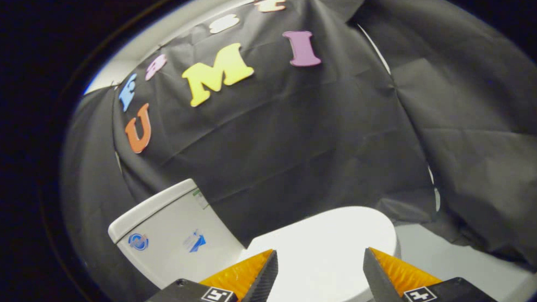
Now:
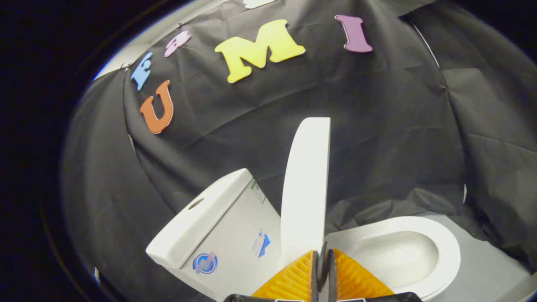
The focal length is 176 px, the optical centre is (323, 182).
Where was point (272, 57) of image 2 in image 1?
[226, 81]
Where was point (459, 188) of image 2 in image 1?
[428, 193]
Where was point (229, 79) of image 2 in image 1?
[192, 103]
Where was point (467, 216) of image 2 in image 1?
[443, 222]
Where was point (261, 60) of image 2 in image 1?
[217, 84]
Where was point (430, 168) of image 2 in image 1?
[393, 175]
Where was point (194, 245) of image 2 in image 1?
[130, 227]
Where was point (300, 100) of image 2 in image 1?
[252, 119]
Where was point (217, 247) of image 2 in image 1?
[150, 233]
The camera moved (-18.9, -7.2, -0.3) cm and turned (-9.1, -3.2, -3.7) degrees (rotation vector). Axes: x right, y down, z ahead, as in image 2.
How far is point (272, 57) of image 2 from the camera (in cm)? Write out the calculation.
Same point in image 1: (226, 81)
Lens distortion: too large to triangulate
Estimated depth ≈ 59.5 cm
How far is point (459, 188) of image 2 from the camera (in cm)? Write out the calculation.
Same point in image 1: (428, 193)
Lens distortion: too large to triangulate
Estimated depth ≈ 93.5 cm
